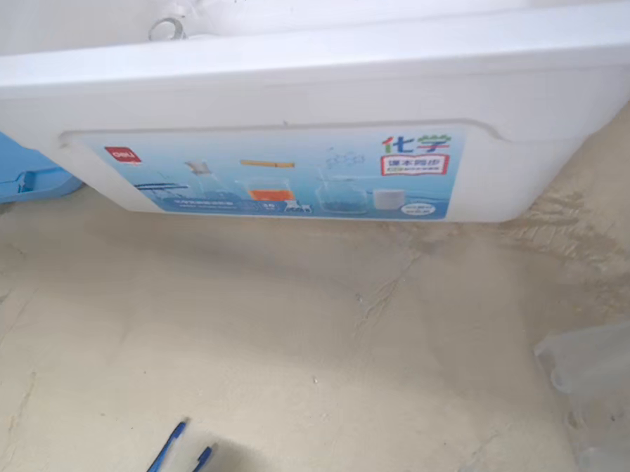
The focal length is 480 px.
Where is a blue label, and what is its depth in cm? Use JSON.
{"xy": [317, 173], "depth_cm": 23.7}
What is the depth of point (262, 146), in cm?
21.7
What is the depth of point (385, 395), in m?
0.271
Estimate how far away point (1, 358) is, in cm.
34.8
